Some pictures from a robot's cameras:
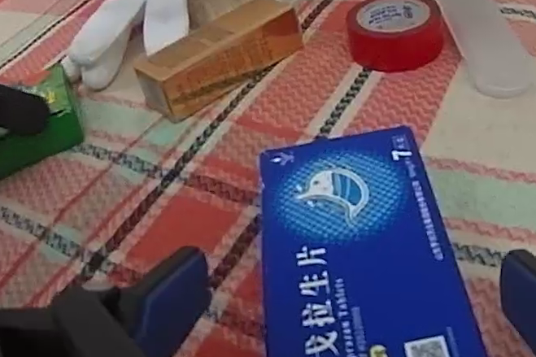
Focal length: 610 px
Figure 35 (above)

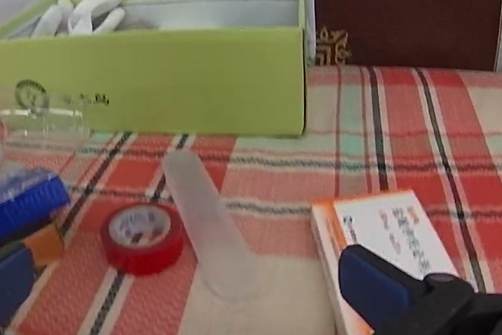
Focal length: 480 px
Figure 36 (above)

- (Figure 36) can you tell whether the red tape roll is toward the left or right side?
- Left
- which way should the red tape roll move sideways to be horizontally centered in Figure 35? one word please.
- Left
